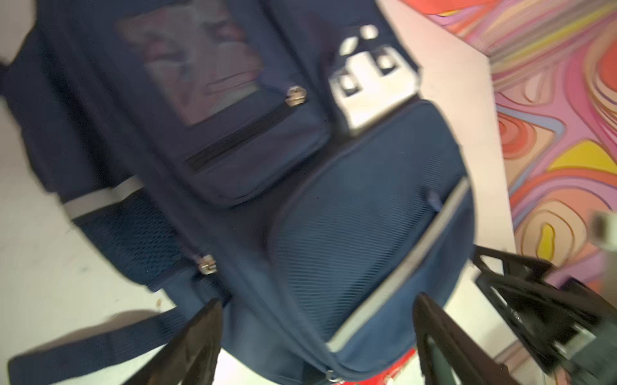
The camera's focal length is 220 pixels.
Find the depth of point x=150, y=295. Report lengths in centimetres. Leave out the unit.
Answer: 19.4
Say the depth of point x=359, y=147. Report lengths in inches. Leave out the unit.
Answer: 7.4
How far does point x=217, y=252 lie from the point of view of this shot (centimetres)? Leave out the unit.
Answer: 14.9
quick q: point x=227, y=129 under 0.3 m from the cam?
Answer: Yes
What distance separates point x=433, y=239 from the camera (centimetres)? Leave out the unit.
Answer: 21.3
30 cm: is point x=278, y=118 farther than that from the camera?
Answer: No
